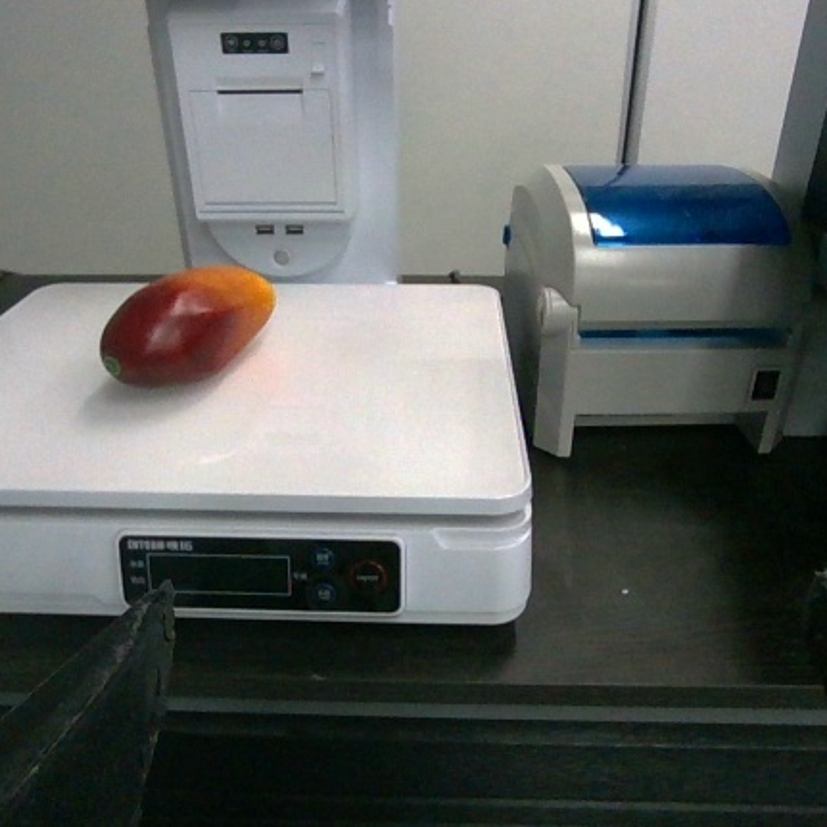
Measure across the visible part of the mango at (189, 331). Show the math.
Real size ≈ 6.0 cm
Edge pixels: (168, 277), (208, 377)
Apparent size = √((208 - 168)² + (377 - 277)²) = 108 px
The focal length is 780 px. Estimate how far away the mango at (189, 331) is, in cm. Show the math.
Distance from the camera = focal length × real size / apparent size = 780 × 6.0 / 108 = 43.3 cm
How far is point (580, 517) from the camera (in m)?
0.49
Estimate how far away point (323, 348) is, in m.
0.49
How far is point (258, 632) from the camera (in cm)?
39.7
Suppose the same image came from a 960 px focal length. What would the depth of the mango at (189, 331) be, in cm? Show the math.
Distance from the camera = focal length × real size / apparent size = 960 × 6.0 / 108 = 53.3 cm
